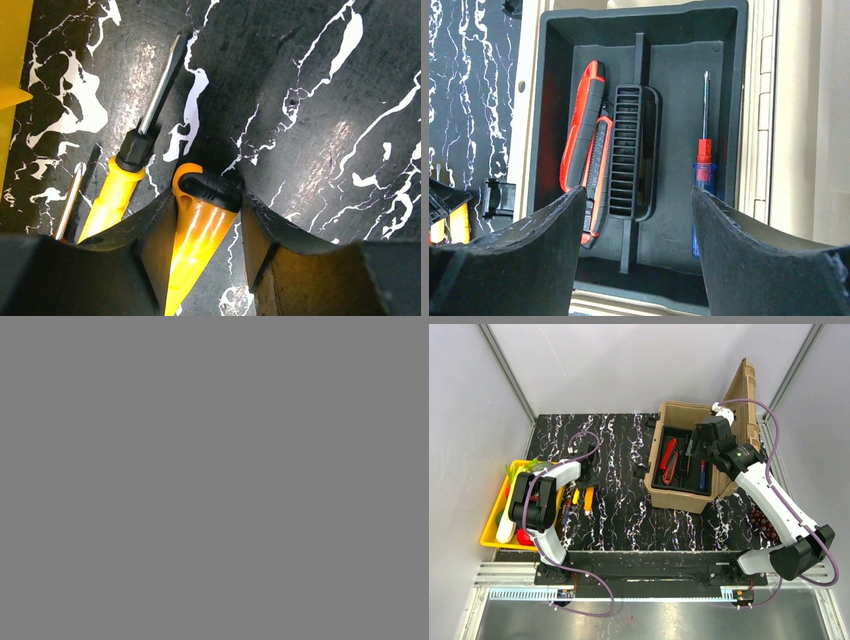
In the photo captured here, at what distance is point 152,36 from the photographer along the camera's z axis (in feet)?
0.38

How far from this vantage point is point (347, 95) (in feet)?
0.42

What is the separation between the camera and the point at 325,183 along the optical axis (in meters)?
0.15

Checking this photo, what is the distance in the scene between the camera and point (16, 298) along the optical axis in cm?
3.0

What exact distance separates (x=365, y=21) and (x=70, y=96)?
0.468 feet

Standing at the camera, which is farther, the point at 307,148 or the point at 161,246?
the point at 307,148

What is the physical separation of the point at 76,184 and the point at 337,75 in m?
0.14

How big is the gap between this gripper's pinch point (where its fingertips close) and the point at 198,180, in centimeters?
2.5

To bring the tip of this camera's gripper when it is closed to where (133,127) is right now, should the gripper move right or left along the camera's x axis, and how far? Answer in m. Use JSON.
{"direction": "left", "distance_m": 0.039}

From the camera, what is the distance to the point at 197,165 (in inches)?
5.35

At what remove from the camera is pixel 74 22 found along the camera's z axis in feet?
0.37

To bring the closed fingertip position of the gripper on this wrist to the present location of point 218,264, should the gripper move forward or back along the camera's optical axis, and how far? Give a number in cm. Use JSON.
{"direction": "forward", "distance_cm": 2.8}

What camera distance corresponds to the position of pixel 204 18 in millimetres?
112

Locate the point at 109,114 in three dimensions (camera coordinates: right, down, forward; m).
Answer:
(-0.052, -0.024, 0.131)

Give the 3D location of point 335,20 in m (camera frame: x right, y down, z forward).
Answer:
(0.055, -0.062, 0.113)

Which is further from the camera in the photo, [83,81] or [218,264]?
[218,264]

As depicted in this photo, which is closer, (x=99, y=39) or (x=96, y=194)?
(x=99, y=39)

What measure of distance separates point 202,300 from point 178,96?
0.504 ft

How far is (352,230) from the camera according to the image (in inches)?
6.49

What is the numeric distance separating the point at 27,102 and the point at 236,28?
109 millimetres

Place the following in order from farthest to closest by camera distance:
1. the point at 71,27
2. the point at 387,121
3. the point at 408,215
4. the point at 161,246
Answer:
the point at 408,215
the point at 387,121
the point at 71,27
the point at 161,246

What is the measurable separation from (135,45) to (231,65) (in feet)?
0.15

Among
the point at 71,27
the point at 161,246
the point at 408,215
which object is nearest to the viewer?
the point at 161,246

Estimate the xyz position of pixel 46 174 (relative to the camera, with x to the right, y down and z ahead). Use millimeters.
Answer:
(-94, 8, 145)

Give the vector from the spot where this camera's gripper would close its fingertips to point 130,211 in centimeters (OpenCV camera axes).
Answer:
(-4.8, 1.2, 0.8)

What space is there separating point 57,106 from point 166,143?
57mm

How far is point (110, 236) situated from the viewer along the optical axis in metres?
0.07
